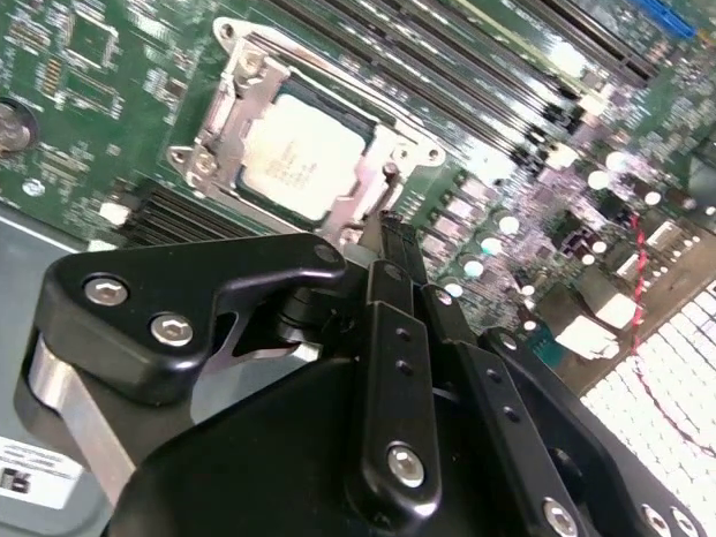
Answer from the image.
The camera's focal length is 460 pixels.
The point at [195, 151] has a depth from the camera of 19 centimetres.
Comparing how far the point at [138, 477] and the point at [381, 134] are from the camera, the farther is the point at [381, 134].
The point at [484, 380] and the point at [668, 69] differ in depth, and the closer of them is the point at [484, 380].
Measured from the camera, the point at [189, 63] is 18 centimetres away.
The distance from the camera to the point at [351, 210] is 20 centimetres.
